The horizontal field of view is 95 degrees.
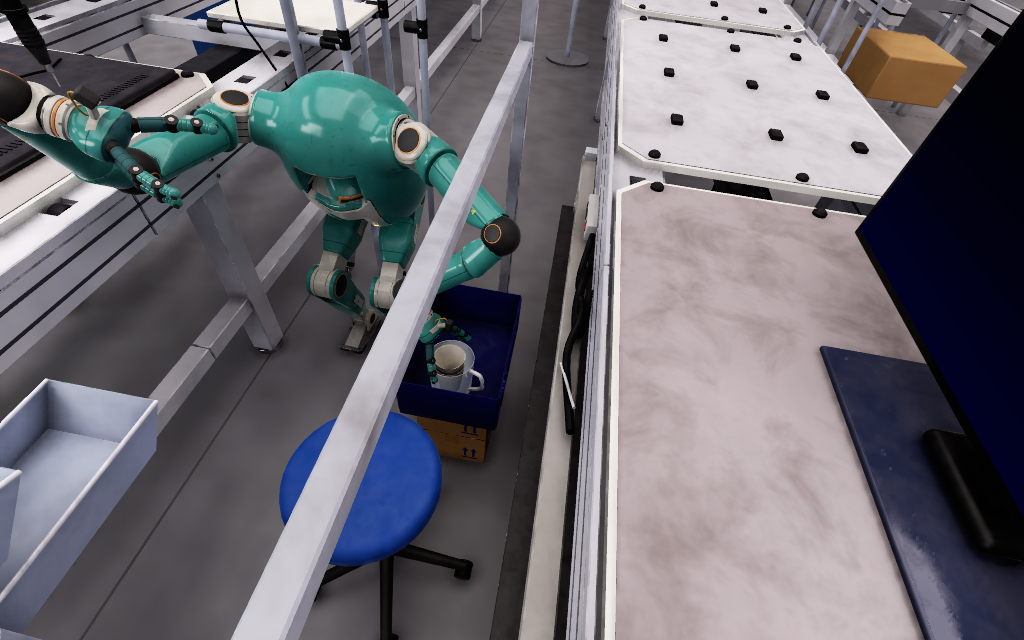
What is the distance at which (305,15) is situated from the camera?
154.7cm

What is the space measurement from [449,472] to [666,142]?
1232 millimetres

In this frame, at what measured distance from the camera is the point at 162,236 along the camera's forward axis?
2.25 meters

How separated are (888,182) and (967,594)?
3.706ft

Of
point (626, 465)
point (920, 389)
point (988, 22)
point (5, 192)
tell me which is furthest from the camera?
point (988, 22)

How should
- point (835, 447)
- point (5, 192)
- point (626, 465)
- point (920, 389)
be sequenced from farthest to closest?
point (5, 192) → point (920, 389) → point (835, 447) → point (626, 465)

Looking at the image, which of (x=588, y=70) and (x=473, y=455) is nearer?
(x=473, y=455)

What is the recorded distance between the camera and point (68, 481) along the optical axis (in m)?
0.70

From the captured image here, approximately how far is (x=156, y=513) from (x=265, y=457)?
31.7 centimetres

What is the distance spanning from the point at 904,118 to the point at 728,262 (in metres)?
4.45

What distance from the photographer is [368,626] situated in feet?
4.18

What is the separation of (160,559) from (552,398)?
125.4 cm

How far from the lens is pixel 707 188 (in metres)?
2.97

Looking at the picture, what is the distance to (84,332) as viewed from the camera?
1844 mm

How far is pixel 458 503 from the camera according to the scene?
151.6 centimetres

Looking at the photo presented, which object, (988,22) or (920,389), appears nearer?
(920,389)

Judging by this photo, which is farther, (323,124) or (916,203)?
(323,124)

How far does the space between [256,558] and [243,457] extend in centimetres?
34.0

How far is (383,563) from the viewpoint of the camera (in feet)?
4.20

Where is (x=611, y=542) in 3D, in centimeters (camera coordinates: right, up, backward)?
(12.6, -28.3, -60.1)

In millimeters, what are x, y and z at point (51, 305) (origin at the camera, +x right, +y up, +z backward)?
(-905, 28, -930)

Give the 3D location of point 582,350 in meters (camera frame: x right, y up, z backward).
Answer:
(0.199, -0.086, -1.337)

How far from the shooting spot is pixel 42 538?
64.6cm
